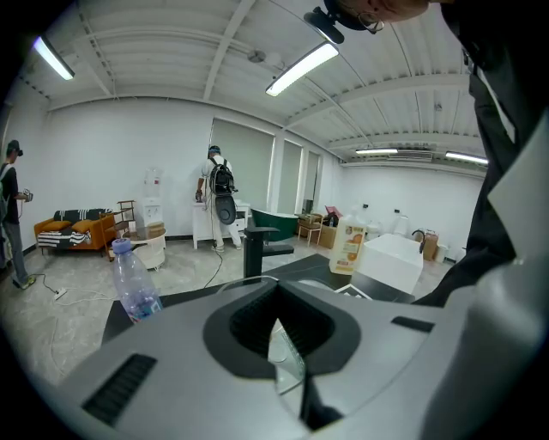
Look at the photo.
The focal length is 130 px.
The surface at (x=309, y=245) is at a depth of 2.708 metres.
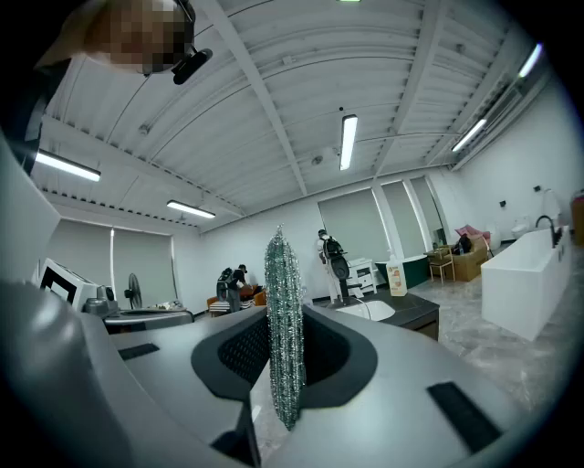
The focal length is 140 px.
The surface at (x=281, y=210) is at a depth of 3.816 metres.
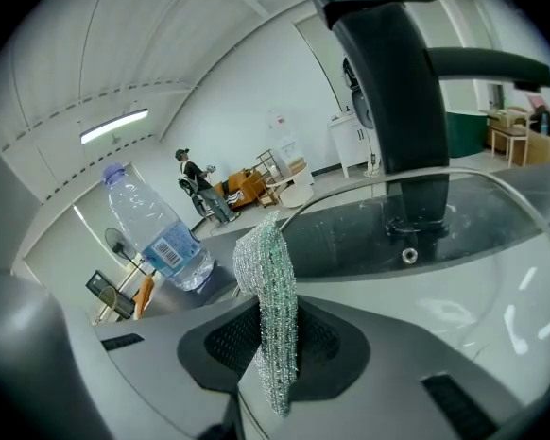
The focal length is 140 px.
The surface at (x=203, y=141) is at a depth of 2.774 metres.
